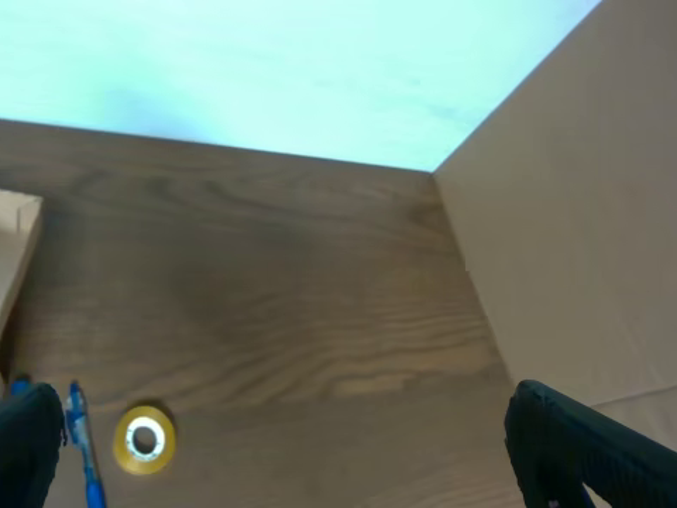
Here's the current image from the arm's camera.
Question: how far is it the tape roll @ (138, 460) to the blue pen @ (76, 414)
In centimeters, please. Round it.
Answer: The vector from the tape roll @ (138, 460) to the blue pen @ (76, 414) has a length of 7 centimeters.

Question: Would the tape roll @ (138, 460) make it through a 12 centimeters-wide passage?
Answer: Yep

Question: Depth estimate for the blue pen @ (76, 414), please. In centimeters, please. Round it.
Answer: The blue pen @ (76, 414) has a depth from the camera of 41 centimeters.

